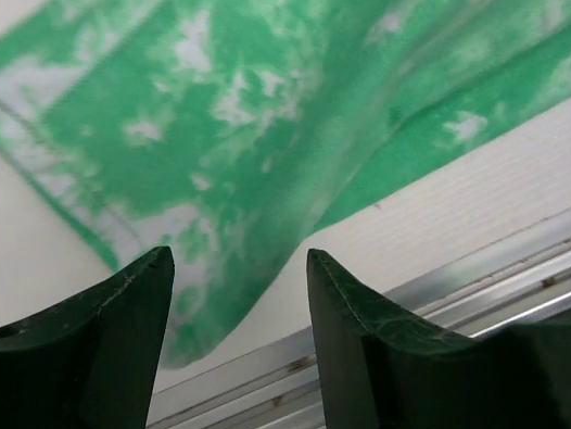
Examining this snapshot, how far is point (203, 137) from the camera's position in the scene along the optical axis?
6.71 inches

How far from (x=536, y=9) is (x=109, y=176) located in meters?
0.172

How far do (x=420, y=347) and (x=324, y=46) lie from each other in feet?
0.420

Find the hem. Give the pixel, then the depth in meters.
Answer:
(55,153), 0.160 meters

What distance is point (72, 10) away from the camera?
0.153m

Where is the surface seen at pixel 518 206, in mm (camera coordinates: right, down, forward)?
(113, -4, 216)

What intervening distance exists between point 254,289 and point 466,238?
4.41 inches

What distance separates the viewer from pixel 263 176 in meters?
0.174

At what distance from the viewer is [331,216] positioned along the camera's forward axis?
0.201 meters

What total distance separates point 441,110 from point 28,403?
182 millimetres

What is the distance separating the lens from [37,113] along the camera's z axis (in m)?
0.153

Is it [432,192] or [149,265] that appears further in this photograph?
[432,192]

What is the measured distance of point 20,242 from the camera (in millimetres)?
193

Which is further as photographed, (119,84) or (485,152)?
(485,152)

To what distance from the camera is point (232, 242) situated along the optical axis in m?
0.182

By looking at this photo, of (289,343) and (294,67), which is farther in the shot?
(289,343)

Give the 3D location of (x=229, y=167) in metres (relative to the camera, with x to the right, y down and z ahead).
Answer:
(-0.023, -0.019, 0.177)

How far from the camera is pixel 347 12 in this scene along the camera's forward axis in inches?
6.25
